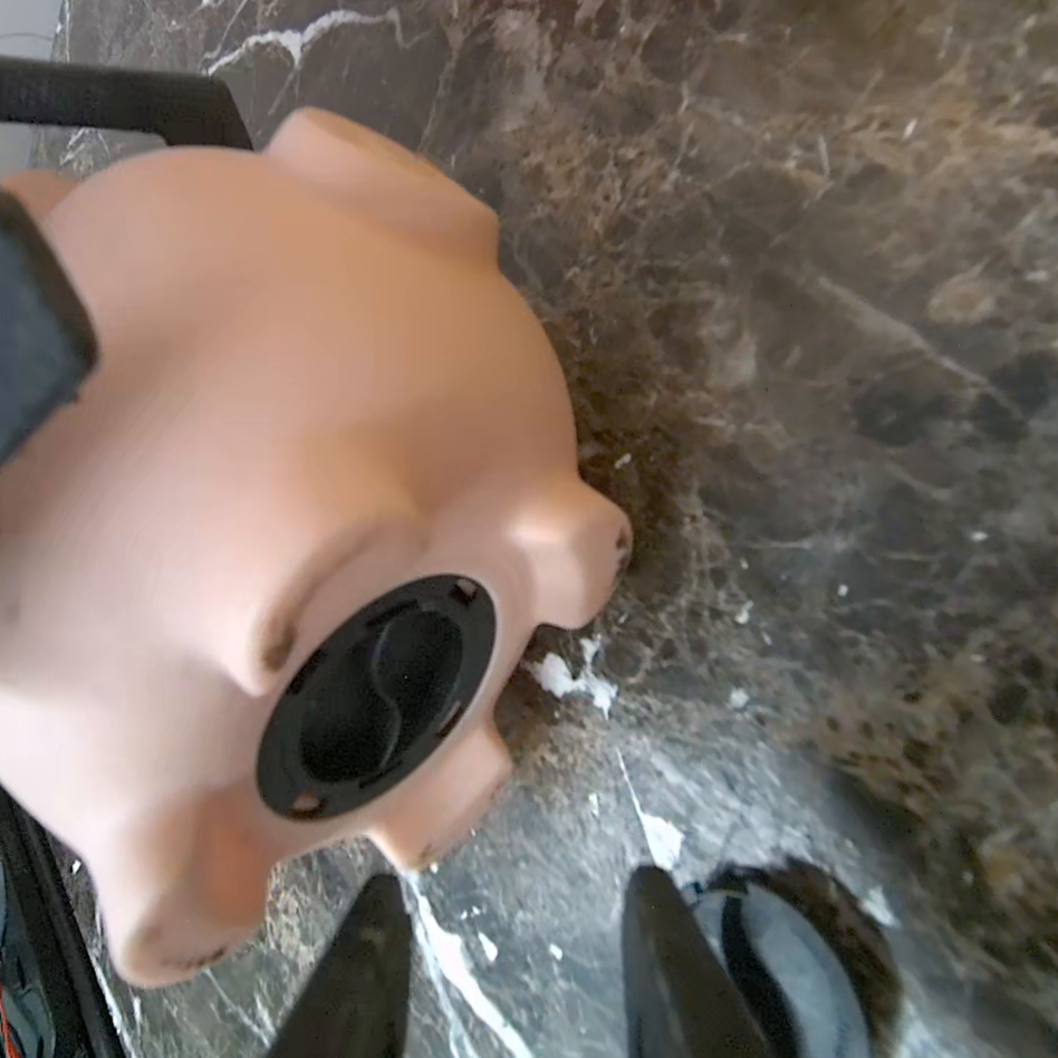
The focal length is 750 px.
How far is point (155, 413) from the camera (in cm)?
9.0
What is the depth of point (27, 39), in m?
0.490
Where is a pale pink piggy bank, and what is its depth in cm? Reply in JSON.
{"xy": [240, 594], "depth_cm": 8.7}
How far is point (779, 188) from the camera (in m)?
0.133
